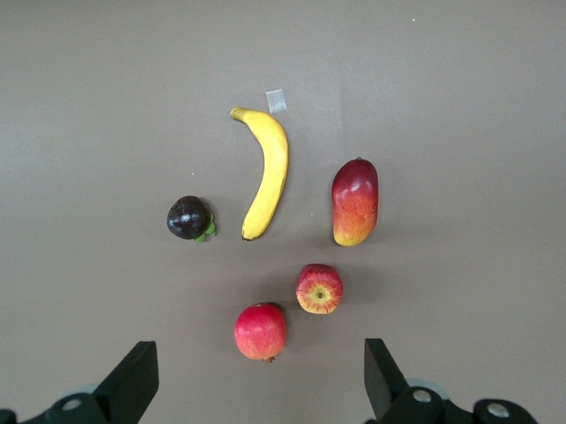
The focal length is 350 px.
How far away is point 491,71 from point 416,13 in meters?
0.129

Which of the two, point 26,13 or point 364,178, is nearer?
point 364,178

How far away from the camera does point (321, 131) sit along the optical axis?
0.505 metres

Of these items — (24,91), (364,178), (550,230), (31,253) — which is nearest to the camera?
(364,178)

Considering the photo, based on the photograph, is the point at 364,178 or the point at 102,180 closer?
the point at 364,178

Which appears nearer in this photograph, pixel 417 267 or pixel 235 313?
pixel 417 267

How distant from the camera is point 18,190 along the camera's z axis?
554mm

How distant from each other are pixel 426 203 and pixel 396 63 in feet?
0.657

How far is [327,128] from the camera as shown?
19.82 inches

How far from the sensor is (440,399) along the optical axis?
0.335ft

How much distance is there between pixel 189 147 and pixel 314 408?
46.2 centimetres

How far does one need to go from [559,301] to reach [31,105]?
844mm

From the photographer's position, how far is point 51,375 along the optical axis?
1.967 ft

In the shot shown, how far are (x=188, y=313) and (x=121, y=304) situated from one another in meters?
0.112

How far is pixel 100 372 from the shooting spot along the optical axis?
0.591 metres

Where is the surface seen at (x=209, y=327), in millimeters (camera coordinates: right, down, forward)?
(-118, 186, 563)

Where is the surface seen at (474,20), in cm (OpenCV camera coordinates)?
(25.7, -25.7, 46.7)

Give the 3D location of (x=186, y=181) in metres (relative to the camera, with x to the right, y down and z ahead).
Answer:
(-0.146, -0.046, 0.531)

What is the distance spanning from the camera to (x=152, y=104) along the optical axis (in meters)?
0.518

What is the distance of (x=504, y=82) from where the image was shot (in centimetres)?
47.5

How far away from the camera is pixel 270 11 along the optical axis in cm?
48.6

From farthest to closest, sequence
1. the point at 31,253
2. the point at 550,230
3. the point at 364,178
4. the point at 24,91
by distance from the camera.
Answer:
the point at 31,253, the point at 24,91, the point at 550,230, the point at 364,178

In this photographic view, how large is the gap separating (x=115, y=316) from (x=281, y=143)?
1.285 ft
